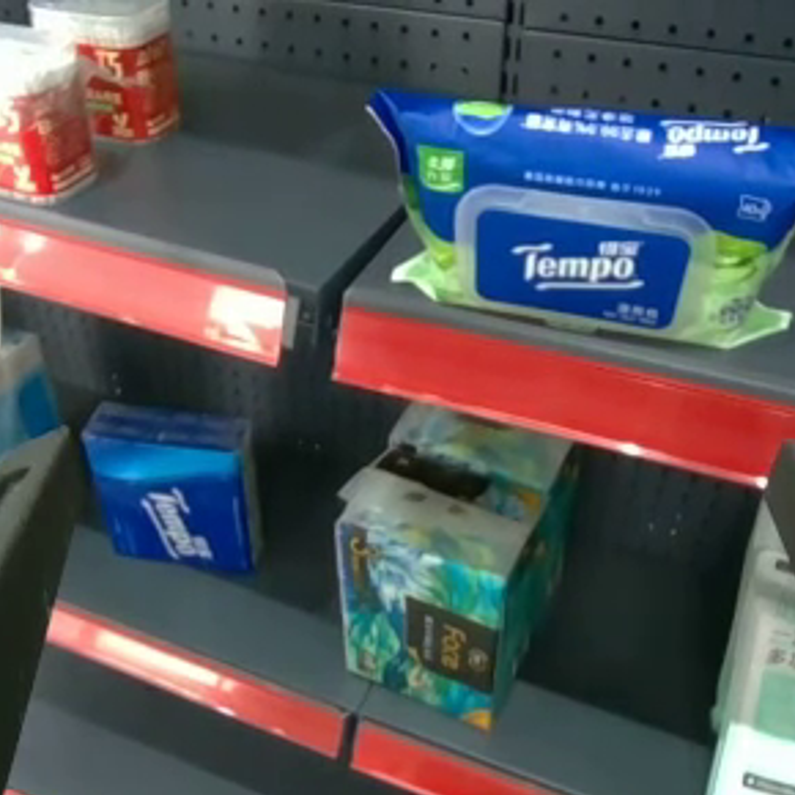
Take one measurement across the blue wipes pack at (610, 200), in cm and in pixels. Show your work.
Real size ~ 9.4 cm
Edge pixels: (599, 331), (619, 110)
Apparent size = sqrt((619 - 599)**2 + (331 - 110)**2) = 222 px
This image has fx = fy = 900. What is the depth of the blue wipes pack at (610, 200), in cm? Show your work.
Depth = focal length * real size / apparent size = 900 * 9.4 / 222 = 38.1 cm
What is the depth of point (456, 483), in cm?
61.7
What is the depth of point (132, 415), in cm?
74.7
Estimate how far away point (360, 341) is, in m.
0.442
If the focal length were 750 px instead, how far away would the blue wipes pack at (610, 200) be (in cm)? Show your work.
Depth = focal length * real size / apparent size = 750 * 9.4 / 222 = 31.8 cm
